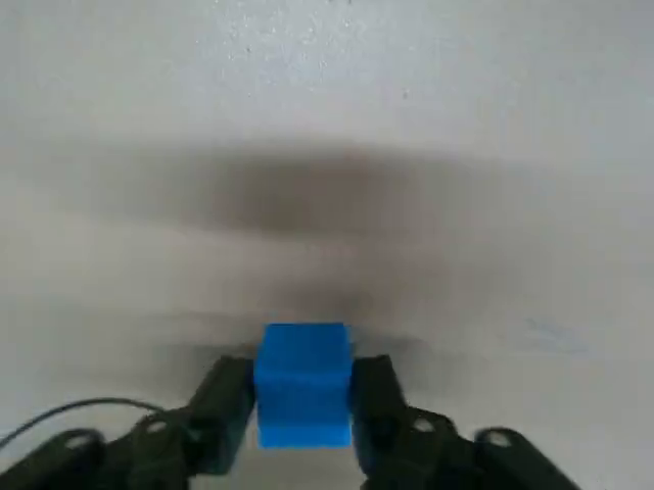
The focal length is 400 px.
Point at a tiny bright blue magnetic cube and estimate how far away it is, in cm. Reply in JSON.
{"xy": [304, 383], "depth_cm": 13.0}
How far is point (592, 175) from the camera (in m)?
0.152
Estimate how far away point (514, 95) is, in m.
0.143
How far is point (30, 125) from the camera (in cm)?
14.3
